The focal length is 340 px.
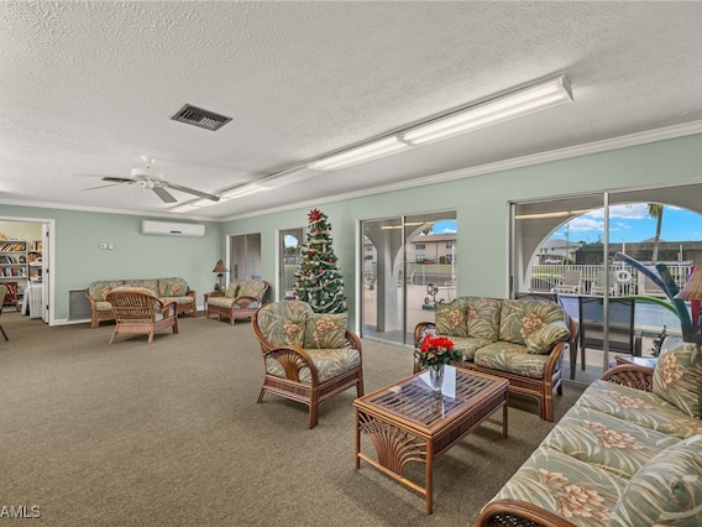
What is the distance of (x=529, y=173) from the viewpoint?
4.07 meters

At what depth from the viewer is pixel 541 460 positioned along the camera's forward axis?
1.55 meters

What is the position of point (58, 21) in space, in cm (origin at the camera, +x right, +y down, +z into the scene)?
(-147, -121, 171)

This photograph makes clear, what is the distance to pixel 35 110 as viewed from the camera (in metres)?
2.73

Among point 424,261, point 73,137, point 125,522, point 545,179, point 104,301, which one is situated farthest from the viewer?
point 104,301

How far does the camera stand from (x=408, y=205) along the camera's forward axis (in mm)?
5250

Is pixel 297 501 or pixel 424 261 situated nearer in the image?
pixel 297 501

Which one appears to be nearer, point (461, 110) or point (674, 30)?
point (674, 30)

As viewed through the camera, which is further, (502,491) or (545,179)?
(545,179)

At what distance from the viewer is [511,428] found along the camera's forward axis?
8.98 feet

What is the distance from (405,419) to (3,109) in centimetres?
382

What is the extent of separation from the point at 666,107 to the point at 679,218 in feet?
3.90

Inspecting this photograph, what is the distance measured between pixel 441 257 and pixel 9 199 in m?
8.22

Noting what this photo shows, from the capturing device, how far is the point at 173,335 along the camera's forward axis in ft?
20.1

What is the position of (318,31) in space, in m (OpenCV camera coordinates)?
(-0.18, -1.24, 1.82)

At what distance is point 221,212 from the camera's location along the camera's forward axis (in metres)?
8.44

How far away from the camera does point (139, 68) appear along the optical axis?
2130 mm

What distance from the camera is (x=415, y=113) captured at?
2.85 metres

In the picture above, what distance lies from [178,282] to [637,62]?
29.0ft

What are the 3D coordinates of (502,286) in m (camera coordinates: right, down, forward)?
(1.91, 0.29, 4.28)

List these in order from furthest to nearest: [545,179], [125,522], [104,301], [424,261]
[104,301], [424,261], [545,179], [125,522]

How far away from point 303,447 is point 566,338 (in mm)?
2427

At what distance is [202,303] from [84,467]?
7.50 metres
